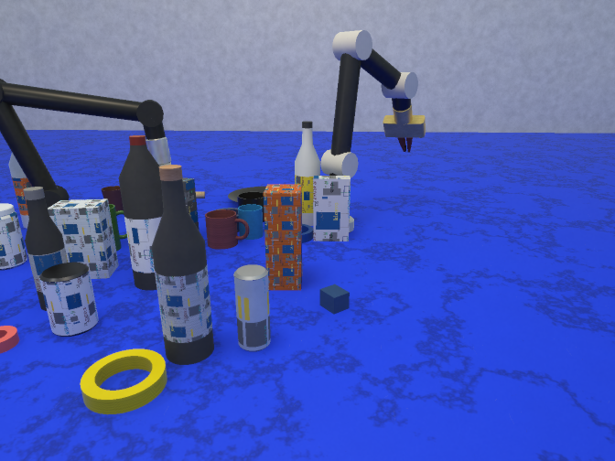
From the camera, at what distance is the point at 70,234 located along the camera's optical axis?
91.1 cm

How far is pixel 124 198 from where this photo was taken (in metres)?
0.844

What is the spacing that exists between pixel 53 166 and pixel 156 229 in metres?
1.660

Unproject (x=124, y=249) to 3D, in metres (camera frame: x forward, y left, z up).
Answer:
(1.115, 0.472, -0.048)

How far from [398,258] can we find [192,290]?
0.578 metres

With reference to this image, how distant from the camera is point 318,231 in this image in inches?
45.55

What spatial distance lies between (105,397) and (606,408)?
2.182 feet

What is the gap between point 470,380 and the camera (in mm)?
628

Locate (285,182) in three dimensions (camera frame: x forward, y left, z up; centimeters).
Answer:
(182.5, 9.6, 20.4)

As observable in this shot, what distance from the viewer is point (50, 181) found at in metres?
1.189

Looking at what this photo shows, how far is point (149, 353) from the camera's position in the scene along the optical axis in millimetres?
653

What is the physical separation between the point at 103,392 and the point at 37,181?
0.827m

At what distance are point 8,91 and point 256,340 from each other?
0.939m

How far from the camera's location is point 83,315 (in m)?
0.738

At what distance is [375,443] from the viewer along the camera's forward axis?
0.520 meters

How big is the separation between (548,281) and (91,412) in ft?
2.951

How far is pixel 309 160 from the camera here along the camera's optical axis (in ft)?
4.021

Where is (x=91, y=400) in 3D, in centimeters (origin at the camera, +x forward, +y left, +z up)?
(56.5, 28.2, -22.2)
